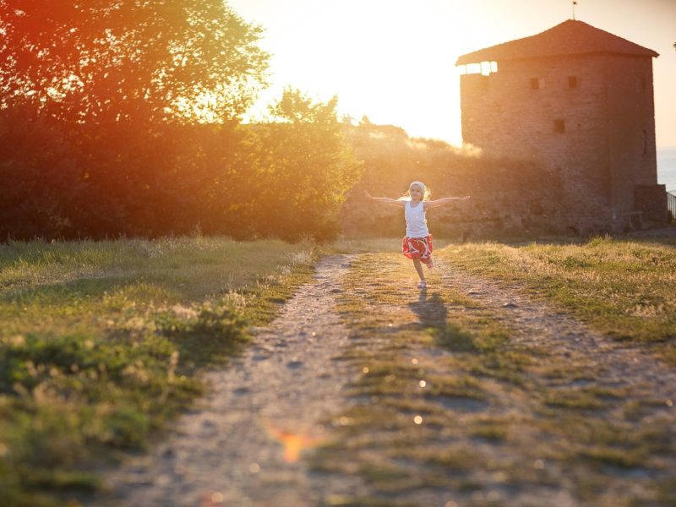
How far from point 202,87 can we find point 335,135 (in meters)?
5.91

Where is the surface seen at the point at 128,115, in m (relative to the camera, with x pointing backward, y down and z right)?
(-24.50, -4.46, -6.75)

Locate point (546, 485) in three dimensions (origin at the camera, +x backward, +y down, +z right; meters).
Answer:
(-4.41, 1.35, 1.21)

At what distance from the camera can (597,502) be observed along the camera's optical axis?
13.7ft

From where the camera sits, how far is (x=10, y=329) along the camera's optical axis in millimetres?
7887

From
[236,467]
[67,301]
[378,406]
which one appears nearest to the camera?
[236,467]

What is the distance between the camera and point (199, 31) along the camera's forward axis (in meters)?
26.0

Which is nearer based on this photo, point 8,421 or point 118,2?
point 8,421

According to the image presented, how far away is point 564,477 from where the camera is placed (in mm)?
4551

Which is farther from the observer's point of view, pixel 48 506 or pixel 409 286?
pixel 409 286

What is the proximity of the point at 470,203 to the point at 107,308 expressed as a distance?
35226 mm

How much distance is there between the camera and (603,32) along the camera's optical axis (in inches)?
2003

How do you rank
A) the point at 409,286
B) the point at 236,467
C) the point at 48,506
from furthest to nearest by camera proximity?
the point at 409,286 → the point at 236,467 → the point at 48,506

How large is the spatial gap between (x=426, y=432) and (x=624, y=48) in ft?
165

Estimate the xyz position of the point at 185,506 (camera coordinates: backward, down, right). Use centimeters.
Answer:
(-407, 136, -82)

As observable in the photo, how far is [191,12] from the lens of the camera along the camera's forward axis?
25891 millimetres

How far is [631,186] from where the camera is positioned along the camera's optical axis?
5147 centimetres

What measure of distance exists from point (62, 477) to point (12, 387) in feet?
6.63

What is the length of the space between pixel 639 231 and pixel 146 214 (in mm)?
35703

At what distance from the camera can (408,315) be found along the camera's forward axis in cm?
1044

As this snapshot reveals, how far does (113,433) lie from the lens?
496cm

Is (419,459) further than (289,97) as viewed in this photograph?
No

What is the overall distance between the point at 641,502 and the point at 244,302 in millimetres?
7572
